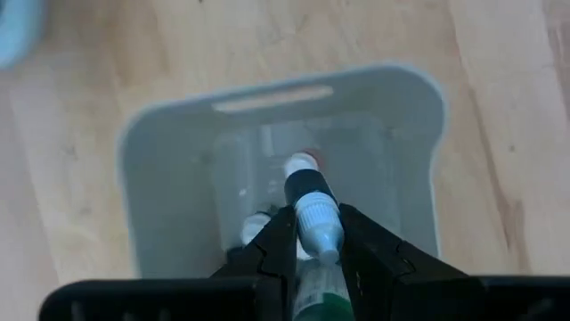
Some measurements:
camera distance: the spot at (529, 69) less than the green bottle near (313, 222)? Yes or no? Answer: No.
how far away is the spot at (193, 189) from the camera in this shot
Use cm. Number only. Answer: 18.4
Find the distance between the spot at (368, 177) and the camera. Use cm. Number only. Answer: 18.2
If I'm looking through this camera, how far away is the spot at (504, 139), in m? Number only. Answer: 0.171
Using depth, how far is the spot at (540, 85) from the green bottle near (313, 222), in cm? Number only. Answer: 17.0
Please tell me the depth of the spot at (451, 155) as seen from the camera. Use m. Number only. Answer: 0.176
